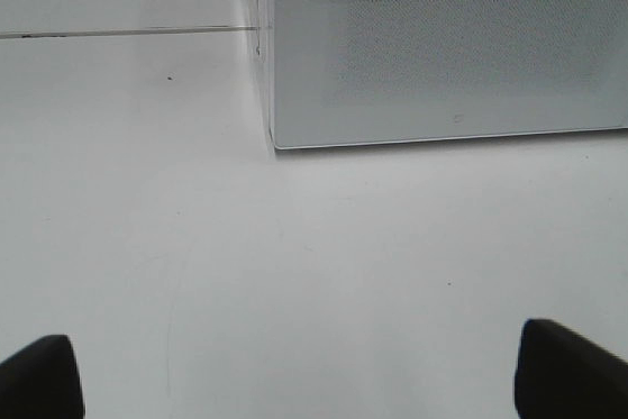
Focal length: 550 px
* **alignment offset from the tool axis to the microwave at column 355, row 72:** Right 53 mm and up 42 mm.
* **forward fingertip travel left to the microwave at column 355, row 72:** 392 mm.
